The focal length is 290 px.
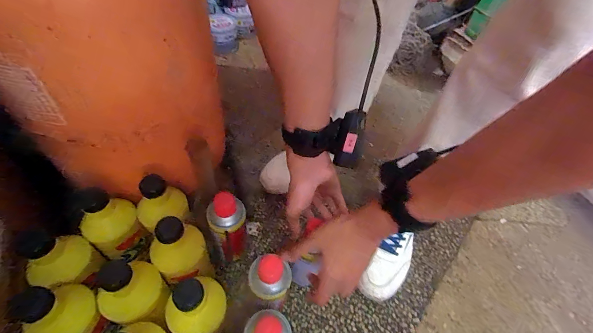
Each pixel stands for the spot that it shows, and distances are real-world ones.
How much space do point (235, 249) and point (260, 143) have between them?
29.9 cm

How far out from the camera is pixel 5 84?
0.32 m

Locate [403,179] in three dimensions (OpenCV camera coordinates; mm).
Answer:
(118, 14, 317)

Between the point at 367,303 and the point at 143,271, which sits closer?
the point at 143,271

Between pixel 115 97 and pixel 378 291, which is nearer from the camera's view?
pixel 115 97

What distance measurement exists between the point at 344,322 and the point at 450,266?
26.8 cm

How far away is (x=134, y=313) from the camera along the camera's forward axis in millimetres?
377

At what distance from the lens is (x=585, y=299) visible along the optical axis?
23.29 inches

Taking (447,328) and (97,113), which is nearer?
(97,113)

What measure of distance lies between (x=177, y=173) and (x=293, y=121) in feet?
0.81

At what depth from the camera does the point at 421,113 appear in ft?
3.25

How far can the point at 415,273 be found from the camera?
0.60 m

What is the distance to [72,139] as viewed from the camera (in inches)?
15.06

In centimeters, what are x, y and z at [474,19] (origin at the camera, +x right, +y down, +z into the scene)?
(53.4, -44.1, 86.4)

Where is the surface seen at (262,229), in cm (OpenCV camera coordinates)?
(-7.5, 13.7, 62.9)

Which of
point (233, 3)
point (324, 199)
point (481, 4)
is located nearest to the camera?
point (324, 199)

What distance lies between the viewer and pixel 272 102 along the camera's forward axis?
2.729 ft

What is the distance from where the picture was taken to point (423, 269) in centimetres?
60.5

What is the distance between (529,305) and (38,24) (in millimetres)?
884

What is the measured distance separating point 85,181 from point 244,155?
362 mm

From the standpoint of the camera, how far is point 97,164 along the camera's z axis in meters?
0.42

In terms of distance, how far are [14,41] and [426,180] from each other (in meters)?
0.43

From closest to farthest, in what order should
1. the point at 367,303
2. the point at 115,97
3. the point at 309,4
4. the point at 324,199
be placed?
1. the point at 309,4
2. the point at 115,97
3. the point at 324,199
4. the point at 367,303
